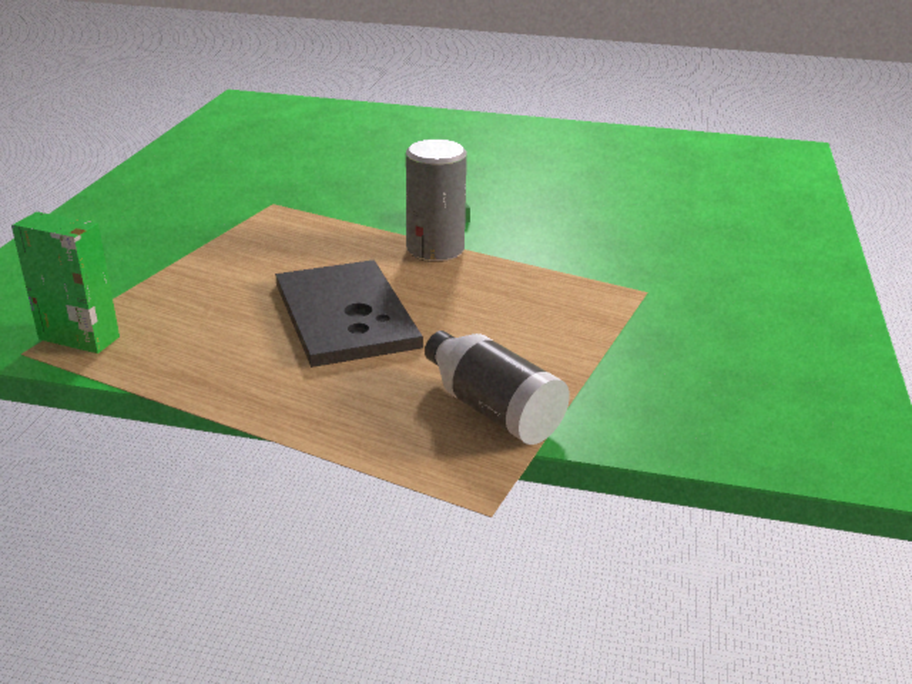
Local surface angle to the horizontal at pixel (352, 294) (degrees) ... 0
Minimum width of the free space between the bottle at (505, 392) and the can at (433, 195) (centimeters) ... 21
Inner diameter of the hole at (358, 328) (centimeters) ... 2
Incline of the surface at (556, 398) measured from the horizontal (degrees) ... 90
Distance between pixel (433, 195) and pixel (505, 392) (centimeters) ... 33
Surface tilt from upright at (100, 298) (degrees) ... 0
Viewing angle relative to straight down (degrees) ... 58
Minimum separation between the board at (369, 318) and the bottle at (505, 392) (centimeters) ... 4
